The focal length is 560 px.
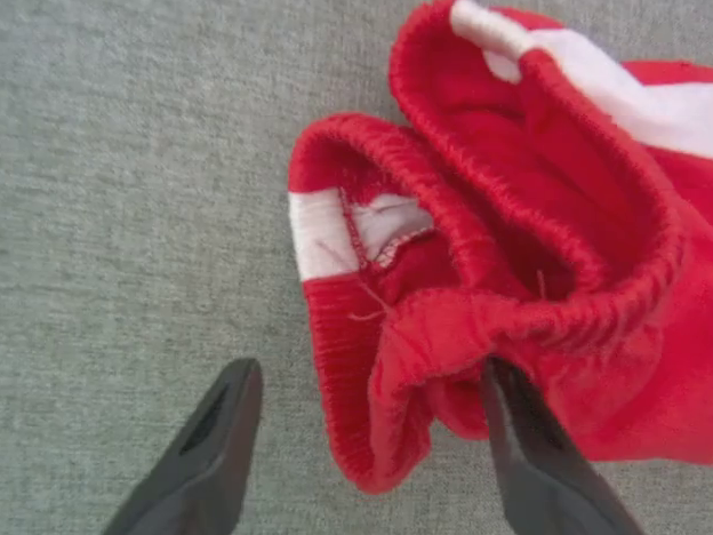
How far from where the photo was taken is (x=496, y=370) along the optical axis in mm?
94

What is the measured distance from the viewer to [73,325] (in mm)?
121

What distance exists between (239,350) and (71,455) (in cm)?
4.1

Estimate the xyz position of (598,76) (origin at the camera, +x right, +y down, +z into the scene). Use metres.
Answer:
(0.057, -0.046, 0.132)

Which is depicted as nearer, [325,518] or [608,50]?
[325,518]

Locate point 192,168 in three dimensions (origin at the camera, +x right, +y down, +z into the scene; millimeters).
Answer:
(-36, -22, 128)

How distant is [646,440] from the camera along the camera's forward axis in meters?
0.124

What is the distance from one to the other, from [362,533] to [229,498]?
6.9 cm

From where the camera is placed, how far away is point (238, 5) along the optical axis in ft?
0.437

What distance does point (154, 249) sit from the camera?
0.125 meters

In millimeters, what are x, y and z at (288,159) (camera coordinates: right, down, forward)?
(-16, -25, 133)

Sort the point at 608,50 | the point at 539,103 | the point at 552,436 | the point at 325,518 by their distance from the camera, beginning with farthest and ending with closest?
the point at 608,50 → the point at 325,518 → the point at 539,103 → the point at 552,436

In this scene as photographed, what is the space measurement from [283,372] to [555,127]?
8.1cm

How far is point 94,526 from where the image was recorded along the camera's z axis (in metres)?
0.122

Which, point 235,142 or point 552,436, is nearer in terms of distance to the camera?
point 552,436

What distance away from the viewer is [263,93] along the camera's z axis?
13.3 centimetres

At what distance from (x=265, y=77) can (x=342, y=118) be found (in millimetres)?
27

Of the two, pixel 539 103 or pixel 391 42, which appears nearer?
pixel 539 103

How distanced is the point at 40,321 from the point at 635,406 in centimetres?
13.0

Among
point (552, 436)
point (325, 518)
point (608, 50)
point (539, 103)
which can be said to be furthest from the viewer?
point (608, 50)

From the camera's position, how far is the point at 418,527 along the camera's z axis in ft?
0.472

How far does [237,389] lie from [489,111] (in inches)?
3.30

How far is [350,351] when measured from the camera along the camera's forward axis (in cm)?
12.0
